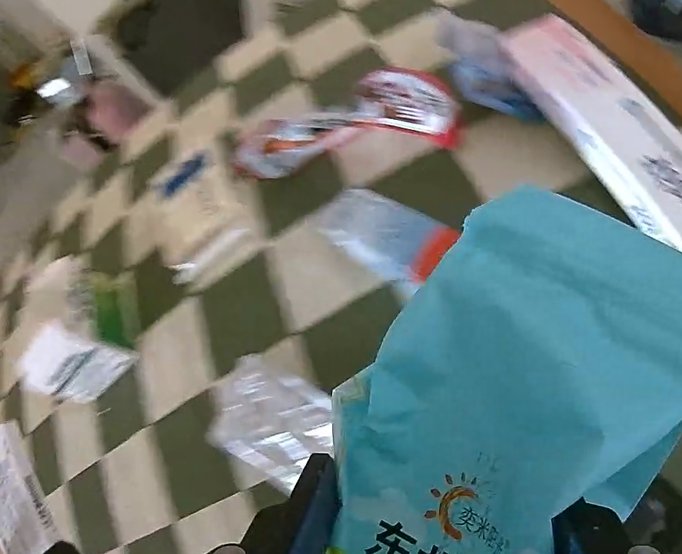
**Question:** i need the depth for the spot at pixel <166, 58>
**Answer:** 1052 millimetres

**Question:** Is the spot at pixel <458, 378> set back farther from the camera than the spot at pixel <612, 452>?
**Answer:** yes

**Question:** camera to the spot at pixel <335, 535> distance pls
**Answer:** 94 millimetres

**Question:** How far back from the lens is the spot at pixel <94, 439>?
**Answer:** 377 millimetres

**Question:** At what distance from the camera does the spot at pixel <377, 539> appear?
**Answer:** 91 millimetres

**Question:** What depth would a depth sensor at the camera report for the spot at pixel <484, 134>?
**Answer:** 315 millimetres

